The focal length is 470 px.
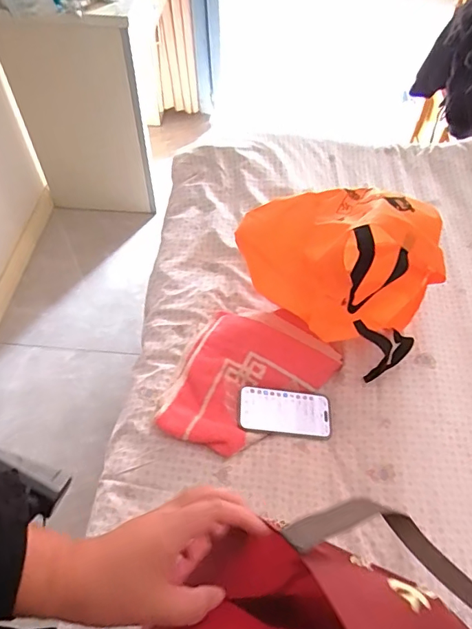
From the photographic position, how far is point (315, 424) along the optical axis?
789 millimetres

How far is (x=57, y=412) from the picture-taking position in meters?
1.37

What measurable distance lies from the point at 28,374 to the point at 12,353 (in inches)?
3.86

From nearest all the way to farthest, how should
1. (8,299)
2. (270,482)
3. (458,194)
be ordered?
(270,482), (458,194), (8,299)

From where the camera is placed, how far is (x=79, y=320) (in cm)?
156.8

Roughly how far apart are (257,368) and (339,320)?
17.4 cm

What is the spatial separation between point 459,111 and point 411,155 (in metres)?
0.47

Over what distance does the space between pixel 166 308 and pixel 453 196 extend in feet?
2.32

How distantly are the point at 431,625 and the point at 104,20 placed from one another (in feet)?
4.93

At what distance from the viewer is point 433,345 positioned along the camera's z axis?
853mm

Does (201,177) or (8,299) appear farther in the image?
(8,299)

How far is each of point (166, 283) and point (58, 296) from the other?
841 millimetres

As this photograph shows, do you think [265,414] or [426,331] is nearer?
[265,414]

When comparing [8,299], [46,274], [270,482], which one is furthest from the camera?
[46,274]

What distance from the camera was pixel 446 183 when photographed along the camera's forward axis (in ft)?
3.58

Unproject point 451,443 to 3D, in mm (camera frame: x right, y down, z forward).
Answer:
(346, 208, 750)

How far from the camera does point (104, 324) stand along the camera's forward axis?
1552 millimetres

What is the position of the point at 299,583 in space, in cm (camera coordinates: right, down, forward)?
(5.9, 25.2, 43.5)

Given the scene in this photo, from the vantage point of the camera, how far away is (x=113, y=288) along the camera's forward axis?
162.5 centimetres

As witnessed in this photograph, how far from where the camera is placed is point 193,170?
1.12 m

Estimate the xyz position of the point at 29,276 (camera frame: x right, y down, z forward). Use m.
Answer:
(-0.735, -0.134, 1.662)

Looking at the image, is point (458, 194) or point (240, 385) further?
point (458, 194)

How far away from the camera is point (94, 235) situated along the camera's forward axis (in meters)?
1.83
